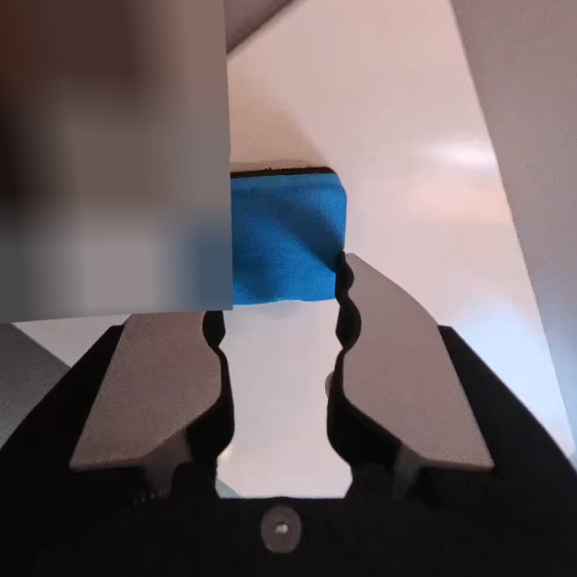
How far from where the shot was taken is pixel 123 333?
0.294 ft

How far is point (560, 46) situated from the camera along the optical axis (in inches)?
4.77

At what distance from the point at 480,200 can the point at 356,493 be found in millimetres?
136

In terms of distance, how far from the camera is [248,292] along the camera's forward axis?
5.57 inches

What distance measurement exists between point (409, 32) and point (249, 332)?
143 millimetres

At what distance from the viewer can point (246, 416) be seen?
8.74 inches

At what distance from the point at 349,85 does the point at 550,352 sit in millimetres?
181

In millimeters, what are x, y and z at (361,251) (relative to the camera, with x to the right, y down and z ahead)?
(34, -18, 161)

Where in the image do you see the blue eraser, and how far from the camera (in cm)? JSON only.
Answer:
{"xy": [289, 240], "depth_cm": 13.3}

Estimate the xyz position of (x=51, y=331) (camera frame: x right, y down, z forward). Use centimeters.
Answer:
(-12.3, 2.2, 18.1)

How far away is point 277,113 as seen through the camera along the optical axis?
129 mm

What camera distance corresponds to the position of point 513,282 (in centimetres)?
17.4

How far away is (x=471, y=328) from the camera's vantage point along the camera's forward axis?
0.19 metres

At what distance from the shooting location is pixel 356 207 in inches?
5.90
